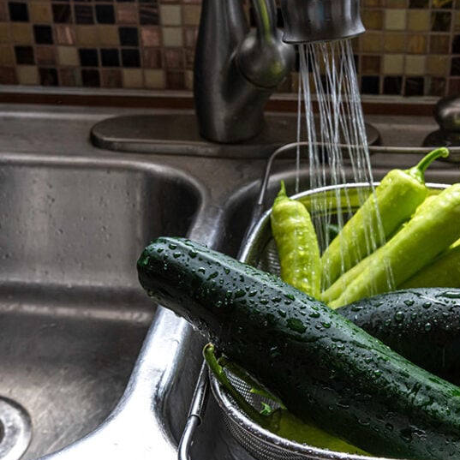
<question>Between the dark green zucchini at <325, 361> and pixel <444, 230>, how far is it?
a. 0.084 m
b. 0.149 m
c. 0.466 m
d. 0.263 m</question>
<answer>b. 0.149 m</answer>
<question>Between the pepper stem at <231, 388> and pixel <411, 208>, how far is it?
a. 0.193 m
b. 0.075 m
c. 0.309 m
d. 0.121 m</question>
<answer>a. 0.193 m</answer>
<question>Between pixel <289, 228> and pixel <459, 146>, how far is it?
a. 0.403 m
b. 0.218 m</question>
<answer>b. 0.218 m</answer>
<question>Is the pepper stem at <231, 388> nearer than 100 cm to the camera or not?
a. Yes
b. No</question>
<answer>a. Yes</answer>
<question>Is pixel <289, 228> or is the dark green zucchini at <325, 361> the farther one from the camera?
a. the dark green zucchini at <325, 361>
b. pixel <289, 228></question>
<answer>b. pixel <289, 228></answer>
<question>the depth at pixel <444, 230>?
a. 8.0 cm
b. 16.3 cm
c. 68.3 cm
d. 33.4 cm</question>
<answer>c. 68.3 cm</answer>
